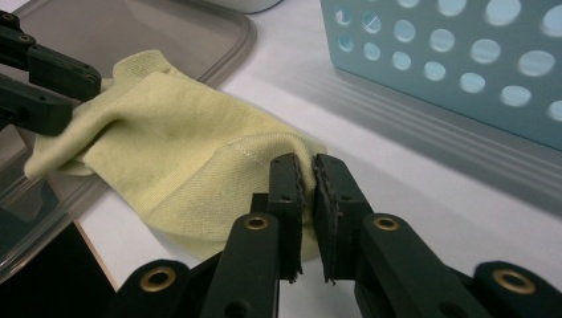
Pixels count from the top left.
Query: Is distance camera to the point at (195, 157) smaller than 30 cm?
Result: yes
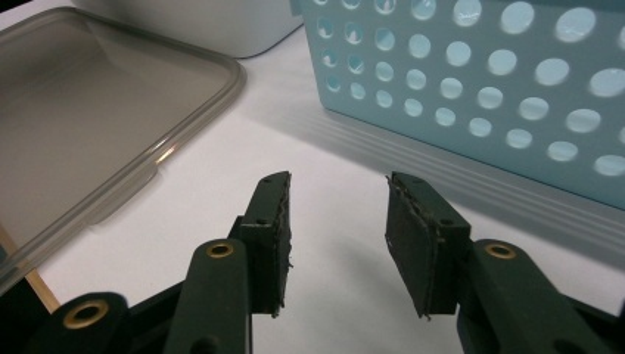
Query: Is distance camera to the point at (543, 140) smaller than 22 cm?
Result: yes
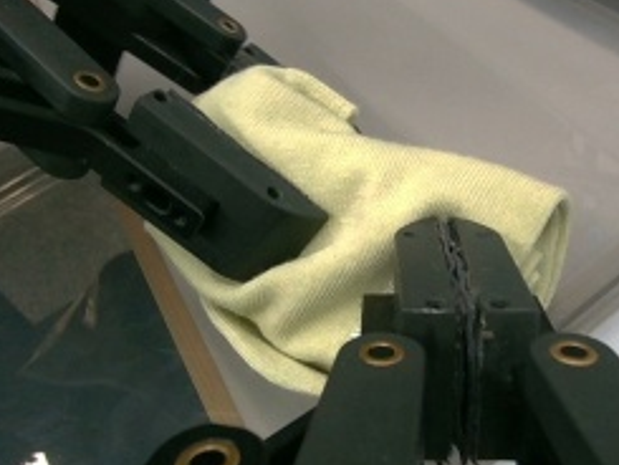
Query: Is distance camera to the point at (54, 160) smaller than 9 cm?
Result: no
